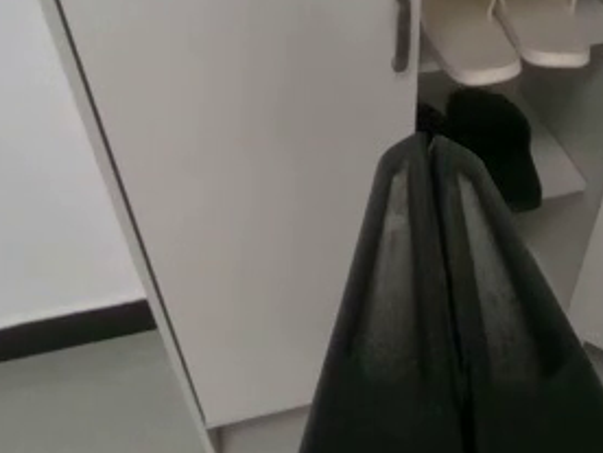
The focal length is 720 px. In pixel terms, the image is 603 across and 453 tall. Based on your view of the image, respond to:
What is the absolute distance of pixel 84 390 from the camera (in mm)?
993

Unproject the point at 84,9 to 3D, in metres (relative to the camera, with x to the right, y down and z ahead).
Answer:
(-0.123, -0.124, 0.419)

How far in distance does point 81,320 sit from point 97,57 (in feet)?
2.06

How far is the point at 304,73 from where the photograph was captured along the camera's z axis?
1.583ft

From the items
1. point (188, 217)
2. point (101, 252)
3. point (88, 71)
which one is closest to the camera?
point (88, 71)

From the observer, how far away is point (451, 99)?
0.83 meters

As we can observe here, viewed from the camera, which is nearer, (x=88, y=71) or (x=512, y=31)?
(x=88, y=71)

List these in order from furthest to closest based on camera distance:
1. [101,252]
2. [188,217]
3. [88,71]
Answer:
[101,252] > [188,217] > [88,71]

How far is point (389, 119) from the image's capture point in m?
0.53

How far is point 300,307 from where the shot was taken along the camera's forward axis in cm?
67.1

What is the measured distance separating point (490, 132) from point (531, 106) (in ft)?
0.34

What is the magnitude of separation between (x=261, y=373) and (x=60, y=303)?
0.37 metres

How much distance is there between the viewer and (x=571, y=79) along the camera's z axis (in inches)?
28.58

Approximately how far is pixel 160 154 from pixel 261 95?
0.268 ft

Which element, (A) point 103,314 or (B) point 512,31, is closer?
(B) point 512,31

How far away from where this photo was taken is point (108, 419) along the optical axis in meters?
0.97

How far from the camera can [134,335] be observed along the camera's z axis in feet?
3.42

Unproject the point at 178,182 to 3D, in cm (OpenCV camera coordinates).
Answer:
(-8.8, -3.2, 52.9)

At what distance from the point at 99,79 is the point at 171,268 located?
0.19 meters

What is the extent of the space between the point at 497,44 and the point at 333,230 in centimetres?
20.6

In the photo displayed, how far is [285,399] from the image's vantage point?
0.78m

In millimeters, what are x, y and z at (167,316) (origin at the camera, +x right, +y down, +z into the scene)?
(-114, 76, 637)
